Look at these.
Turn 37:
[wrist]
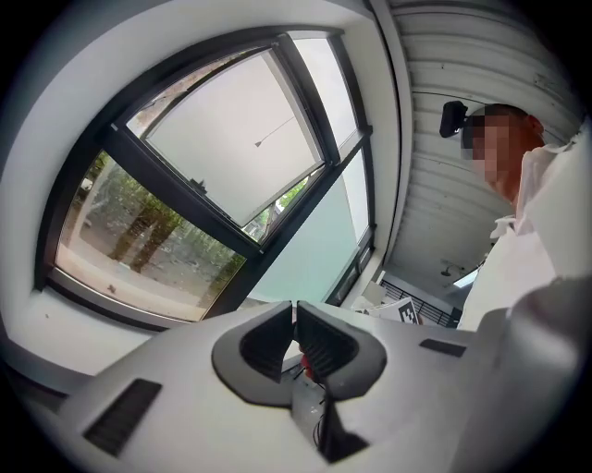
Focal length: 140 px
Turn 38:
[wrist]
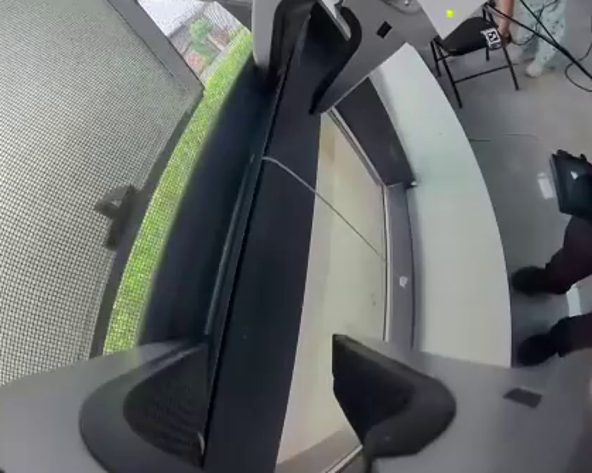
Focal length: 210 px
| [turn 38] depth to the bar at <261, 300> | 0.1 m |
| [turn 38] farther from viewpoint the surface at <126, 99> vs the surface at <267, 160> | the surface at <126, 99> |
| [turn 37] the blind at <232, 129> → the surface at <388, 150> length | 1.5 m |
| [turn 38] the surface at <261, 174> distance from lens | 0.1 m |
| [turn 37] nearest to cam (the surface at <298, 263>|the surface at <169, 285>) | the surface at <169, 285> |
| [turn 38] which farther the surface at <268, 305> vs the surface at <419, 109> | the surface at <419, 109> |
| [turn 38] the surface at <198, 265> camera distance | 0.1 m |
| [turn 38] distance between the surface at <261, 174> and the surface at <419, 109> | 1.1 m |
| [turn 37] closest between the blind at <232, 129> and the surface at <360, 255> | the blind at <232, 129> |
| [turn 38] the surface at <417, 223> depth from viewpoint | 0.7 m |
